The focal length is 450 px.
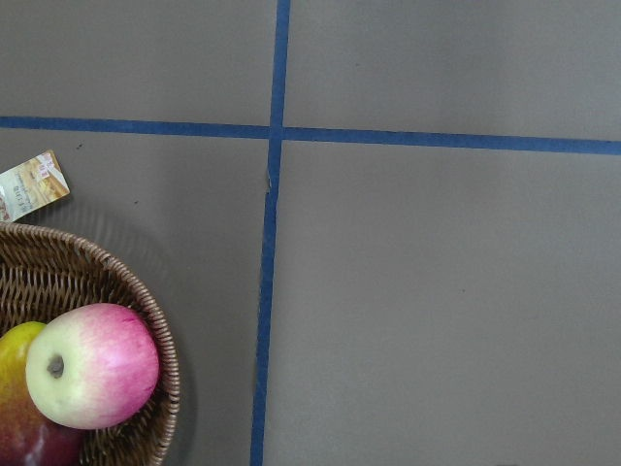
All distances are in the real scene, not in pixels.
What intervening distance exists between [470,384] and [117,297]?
0.904 ft

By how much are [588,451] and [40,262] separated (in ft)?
1.431

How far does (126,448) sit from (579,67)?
437 millimetres

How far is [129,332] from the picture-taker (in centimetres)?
29.4

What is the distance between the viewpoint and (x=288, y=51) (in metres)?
0.343

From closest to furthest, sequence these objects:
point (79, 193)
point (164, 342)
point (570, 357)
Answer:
point (164, 342) → point (570, 357) → point (79, 193)

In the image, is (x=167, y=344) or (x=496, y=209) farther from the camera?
(x=496, y=209)

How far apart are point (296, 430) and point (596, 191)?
0.939 feet

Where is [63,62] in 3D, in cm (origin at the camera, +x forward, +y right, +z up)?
(36.0, -20.0, 13.6)

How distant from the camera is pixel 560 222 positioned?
1.075ft

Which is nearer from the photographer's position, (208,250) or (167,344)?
(167,344)

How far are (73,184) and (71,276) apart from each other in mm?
73

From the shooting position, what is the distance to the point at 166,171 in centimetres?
35.4

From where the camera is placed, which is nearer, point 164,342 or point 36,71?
point 164,342

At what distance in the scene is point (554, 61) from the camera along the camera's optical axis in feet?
1.068

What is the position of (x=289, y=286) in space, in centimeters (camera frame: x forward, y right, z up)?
(34.8, -1.7, -4.3)

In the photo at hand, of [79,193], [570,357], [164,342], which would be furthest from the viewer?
[79,193]

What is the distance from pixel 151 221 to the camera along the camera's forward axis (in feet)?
1.168

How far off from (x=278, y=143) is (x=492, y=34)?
176 mm

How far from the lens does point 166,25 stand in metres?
0.352

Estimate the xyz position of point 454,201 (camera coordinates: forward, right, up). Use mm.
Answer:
(334, 106, 22)

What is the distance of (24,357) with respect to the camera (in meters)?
0.309

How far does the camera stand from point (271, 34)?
0.344 m
